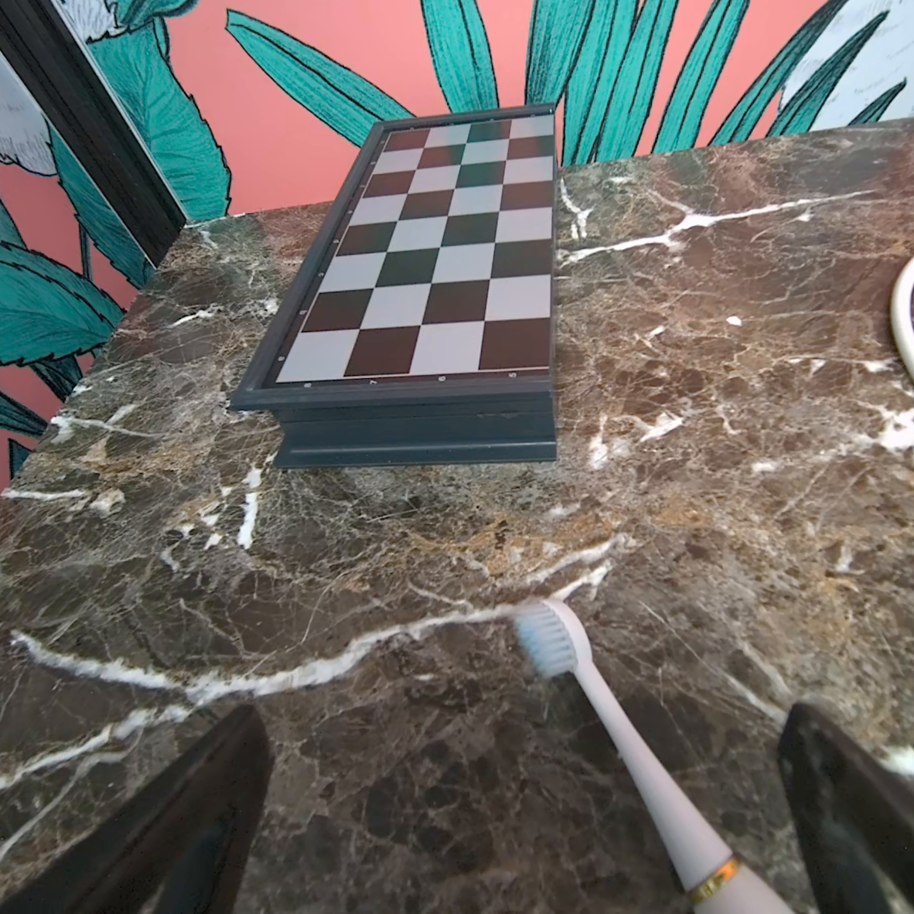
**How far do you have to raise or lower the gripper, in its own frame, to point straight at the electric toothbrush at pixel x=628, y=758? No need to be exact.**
Shift 44 millimeters down.

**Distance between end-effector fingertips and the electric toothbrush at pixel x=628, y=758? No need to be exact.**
It's 57 millimeters.

